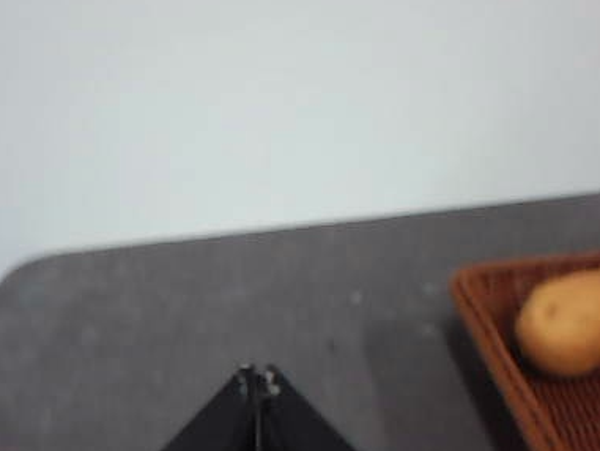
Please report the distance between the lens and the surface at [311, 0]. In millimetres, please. Somewhere near 712 mm.
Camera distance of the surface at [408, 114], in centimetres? 75.8 cm from the camera.
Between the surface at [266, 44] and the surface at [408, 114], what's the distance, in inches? Best guess: 6.5 in.
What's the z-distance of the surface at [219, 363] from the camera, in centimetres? The camera is 52.9 cm from the surface at [219, 363].
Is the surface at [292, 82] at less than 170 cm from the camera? yes
